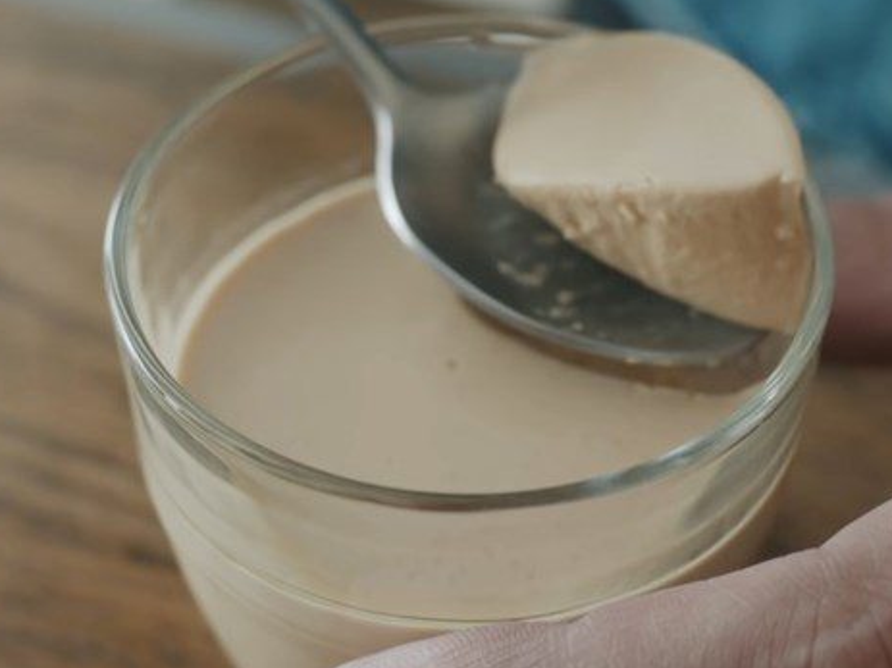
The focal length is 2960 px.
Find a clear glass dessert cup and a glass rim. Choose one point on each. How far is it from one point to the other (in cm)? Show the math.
Clear glass dessert cup: pixel (370, 538), depth ≈ 30.7 cm
Glass rim: pixel (380, 491), depth ≈ 29.5 cm
Offset across the image ≈ 0.6 cm
Depth offset = 30.7 − 29.5 = 1.2 cm
Distance = √(offset across the image² + depth offset²) = √(0.6² + 1.2²) = 1.3 cm
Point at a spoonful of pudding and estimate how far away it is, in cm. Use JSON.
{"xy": [663, 168], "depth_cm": 33.1}
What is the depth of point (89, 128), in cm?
43.9
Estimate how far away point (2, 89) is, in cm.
44.7
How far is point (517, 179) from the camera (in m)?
0.342
